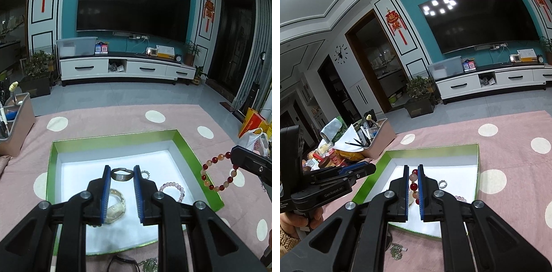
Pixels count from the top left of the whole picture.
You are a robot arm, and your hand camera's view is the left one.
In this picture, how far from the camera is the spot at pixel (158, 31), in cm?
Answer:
158 cm
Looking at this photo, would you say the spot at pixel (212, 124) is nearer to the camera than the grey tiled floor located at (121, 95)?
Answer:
yep
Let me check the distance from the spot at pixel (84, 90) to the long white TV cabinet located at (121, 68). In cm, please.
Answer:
59 cm
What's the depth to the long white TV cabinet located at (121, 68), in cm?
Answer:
168 cm
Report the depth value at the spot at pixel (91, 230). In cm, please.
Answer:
19 cm
